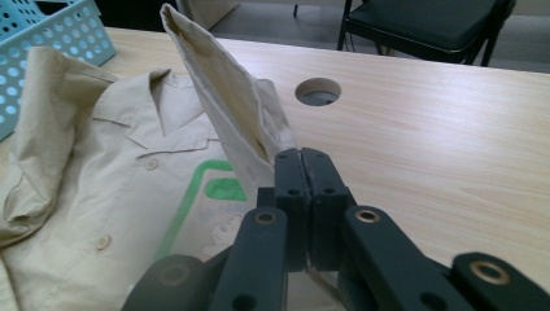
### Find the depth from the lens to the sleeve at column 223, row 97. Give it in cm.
I'd estimate 16.7 cm.

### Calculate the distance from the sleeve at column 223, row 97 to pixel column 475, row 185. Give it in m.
About 0.193 m, straight-line.

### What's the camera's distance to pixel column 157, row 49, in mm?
About 426 mm.

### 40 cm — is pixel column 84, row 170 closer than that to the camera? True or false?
true

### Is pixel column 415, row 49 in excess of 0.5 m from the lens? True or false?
true

